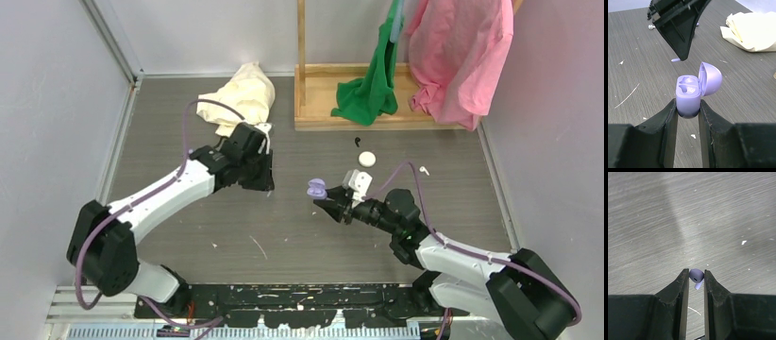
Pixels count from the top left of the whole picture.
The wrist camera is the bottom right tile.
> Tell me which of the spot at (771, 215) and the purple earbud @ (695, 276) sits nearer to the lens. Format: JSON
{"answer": "purple earbud @ (695, 276)"}
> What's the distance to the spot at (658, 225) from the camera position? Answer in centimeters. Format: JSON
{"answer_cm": 21.9}
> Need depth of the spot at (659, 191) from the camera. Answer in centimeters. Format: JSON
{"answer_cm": 20.4}
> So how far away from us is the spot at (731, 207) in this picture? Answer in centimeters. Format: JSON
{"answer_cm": 23.3}
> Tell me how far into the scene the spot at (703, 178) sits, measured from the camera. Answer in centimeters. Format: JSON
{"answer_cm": 21.0}
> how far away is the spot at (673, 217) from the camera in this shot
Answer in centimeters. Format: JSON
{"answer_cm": 22.0}
